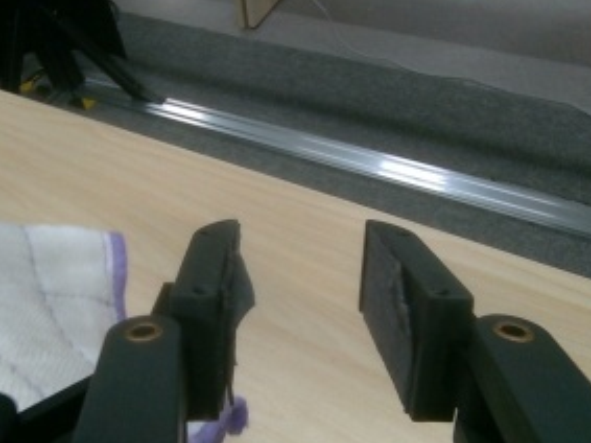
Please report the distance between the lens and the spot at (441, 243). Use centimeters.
Looks like 34.7 cm.
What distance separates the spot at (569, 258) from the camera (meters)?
Around 1.066 m.
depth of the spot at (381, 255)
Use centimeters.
Close to 9.3 cm.
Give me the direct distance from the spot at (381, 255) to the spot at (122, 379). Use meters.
It comes to 0.055 m.
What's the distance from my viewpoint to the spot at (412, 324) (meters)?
Estimated at 0.078 m.
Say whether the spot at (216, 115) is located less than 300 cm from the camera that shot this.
Yes
